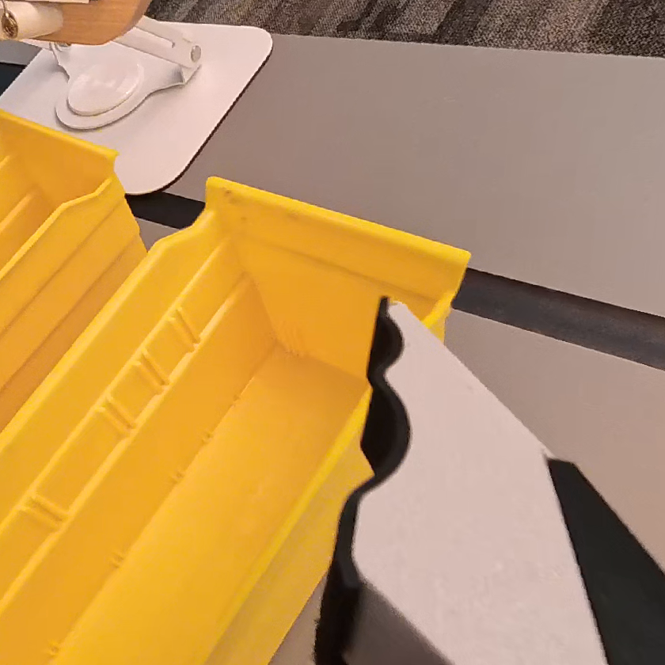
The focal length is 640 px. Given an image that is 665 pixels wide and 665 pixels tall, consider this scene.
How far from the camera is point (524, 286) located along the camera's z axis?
32.7 cm

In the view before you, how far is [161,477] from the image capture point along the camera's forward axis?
279 millimetres

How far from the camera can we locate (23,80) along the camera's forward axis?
503 mm

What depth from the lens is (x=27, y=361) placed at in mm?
276

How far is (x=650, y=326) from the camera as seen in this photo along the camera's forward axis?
0.31m

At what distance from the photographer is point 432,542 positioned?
0.08 meters

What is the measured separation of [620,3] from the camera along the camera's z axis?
150.5cm

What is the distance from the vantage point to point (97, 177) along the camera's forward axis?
29.1 centimetres

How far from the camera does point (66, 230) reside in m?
0.27

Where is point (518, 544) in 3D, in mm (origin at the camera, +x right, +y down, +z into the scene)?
(20, 25, 83)
